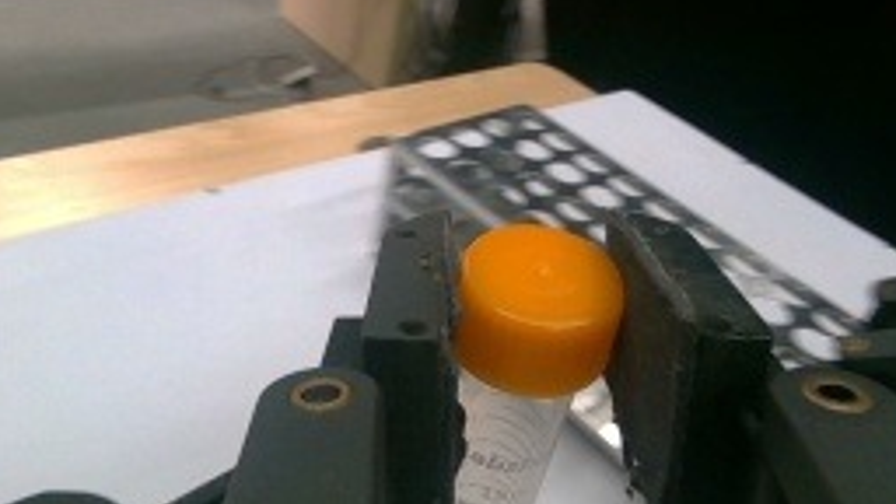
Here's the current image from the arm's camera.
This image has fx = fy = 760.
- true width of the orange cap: 20 mm.
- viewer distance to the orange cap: 100 mm.
